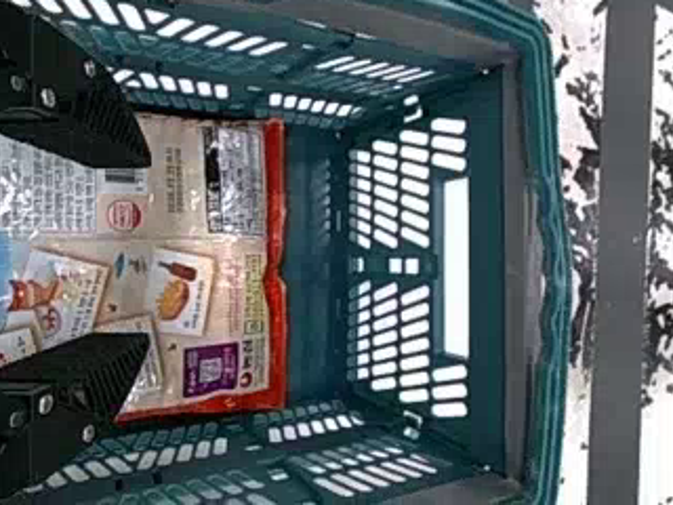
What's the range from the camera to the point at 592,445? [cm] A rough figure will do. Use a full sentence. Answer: The camera depth at the point at 592,445 is 174 cm.
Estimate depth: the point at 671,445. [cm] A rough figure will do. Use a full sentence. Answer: From where the picture was taken, the point at 671,445 is about 201 cm away.
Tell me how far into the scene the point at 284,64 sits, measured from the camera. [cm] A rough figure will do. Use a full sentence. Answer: Measured from the camera, the point at 284,64 is 20 cm away.
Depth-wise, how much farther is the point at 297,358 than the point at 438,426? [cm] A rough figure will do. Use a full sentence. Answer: Measured from the camera, the point at 297,358 sits behind the point at 438,426 by 6 cm.
